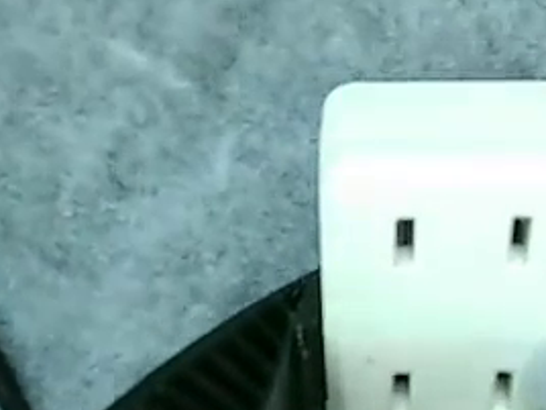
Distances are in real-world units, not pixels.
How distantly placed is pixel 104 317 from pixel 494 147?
6.7 cm

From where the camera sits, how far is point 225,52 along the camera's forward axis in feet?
0.385

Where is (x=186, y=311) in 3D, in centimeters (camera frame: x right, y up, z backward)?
(-1.2, -1.5, -13.7)

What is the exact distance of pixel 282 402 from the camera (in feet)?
0.369

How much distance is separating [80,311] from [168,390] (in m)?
0.039

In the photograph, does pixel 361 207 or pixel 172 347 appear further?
pixel 172 347

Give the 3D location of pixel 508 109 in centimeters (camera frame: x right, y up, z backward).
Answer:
(2.7, 1.1, -10.4)

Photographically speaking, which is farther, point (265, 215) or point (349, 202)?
point (265, 215)

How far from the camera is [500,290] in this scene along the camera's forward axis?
0.344 ft

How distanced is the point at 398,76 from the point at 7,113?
5.2 cm

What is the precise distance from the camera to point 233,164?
0.409 ft

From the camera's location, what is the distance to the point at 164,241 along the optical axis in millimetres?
132

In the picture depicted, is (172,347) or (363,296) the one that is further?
(172,347)

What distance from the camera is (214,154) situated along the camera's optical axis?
0.124 m

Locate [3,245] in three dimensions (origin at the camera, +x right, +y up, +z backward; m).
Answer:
(-0.038, -0.006, -0.136)

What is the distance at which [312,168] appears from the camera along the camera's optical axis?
0.405ft

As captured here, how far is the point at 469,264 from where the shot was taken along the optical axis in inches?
4.07

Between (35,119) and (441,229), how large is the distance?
0.188 ft

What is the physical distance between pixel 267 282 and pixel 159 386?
32 millimetres

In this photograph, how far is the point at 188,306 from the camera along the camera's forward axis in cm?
13.6
